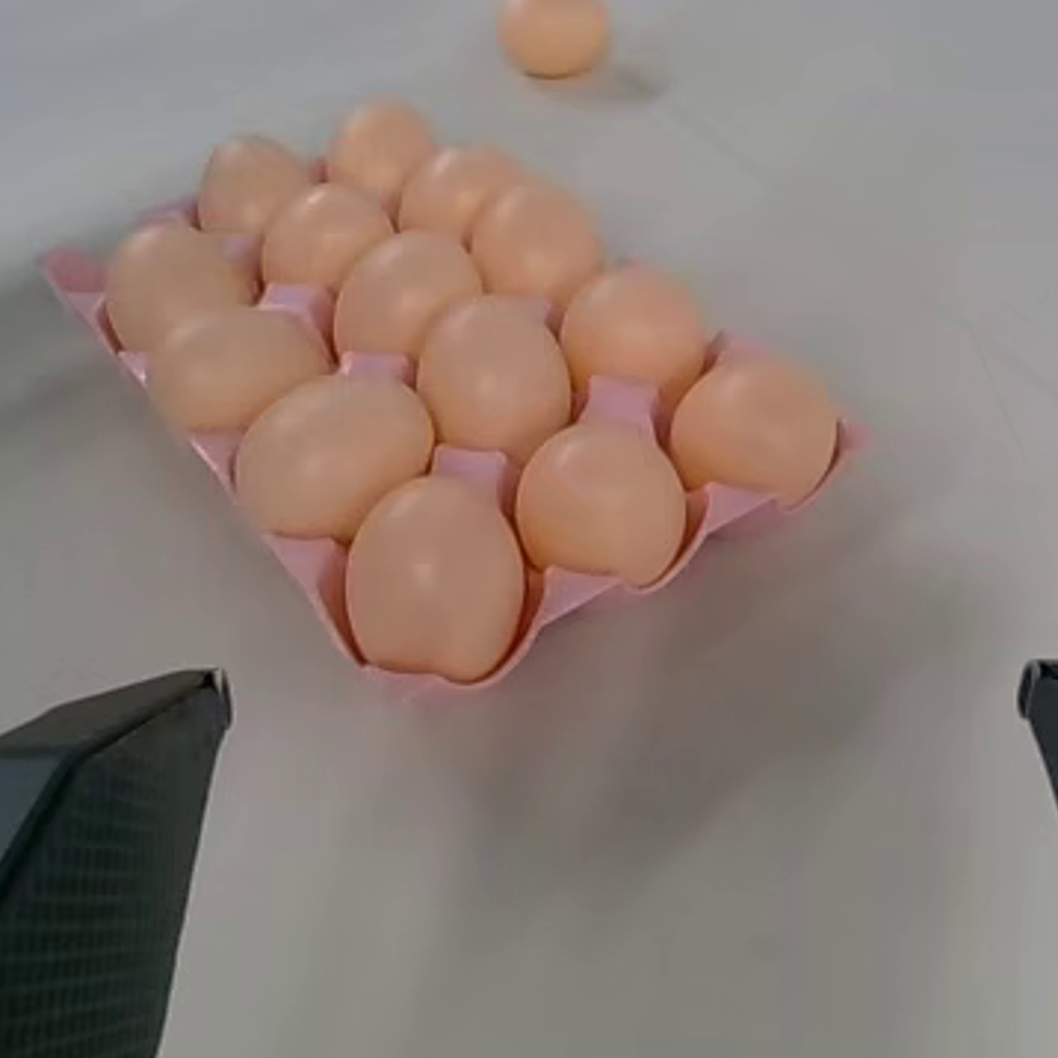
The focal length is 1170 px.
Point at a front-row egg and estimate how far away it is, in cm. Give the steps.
Position in the image: (601, 506)
Endpoints: (522, 482), (684, 517)
Span in pixels = sqrt((684 - 522)^2 + (517 - 482)^2) = 166 px
True span: about 3.8 cm
Distance from the camera = focal length * true span / span in pixels = 1170 * 3.8 / 166 = 26.8 cm
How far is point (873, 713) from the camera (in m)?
0.267
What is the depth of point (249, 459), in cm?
27.8
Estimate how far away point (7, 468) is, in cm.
34.3
